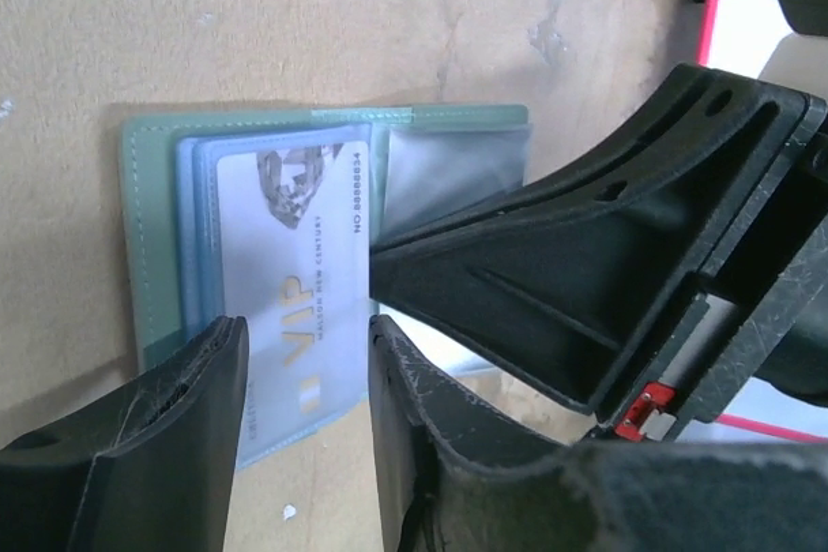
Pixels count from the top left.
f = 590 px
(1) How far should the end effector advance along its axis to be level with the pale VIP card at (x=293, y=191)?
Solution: About 3.5 cm.
